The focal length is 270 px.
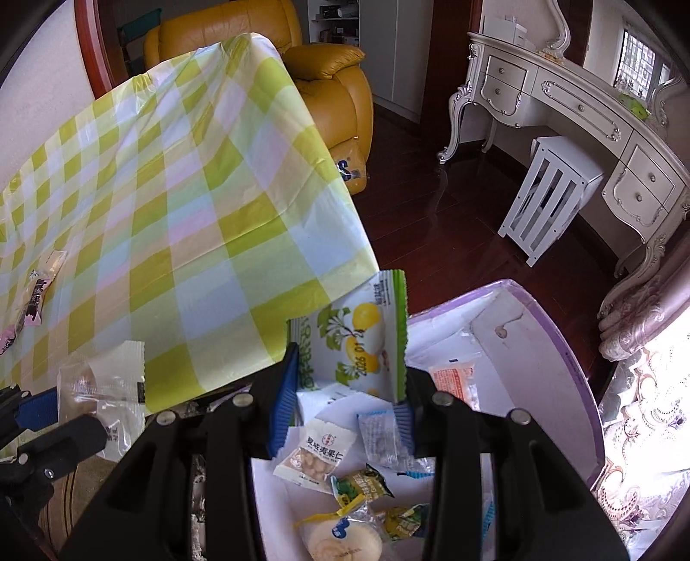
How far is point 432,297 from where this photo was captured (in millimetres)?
878

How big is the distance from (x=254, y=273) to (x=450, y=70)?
4.796 feet

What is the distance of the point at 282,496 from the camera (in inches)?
8.01

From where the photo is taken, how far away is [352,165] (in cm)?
93.2

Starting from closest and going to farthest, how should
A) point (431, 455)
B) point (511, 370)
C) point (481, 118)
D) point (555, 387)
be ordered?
1. point (431, 455)
2. point (555, 387)
3. point (511, 370)
4. point (481, 118)

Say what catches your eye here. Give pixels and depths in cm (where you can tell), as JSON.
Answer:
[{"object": "green-and-white lemon-print sachet", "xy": [354, 337], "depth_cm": 10.0}, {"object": "open purple-rimmed box", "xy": [575, 368]}, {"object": "dark-and-pink packet", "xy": [36, 302]}, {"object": "peanut packet", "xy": [317, 452], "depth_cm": 23.0}]

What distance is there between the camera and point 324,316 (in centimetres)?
10.8

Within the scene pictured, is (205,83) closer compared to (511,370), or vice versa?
(511,370)

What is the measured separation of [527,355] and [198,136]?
0.509 meters

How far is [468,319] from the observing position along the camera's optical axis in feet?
0.925

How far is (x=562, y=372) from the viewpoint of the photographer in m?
0.185

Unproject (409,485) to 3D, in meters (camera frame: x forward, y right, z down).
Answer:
(0.211, 0.068, 0.208)

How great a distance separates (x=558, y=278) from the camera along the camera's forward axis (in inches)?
35.48

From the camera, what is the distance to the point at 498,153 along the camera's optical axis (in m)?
1.340

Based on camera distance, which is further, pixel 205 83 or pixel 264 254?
pixel 205 83

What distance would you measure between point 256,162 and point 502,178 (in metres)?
1.558

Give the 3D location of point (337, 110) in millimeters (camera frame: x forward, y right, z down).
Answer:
(803, -24, -622)

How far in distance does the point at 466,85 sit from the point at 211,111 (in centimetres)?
118.9
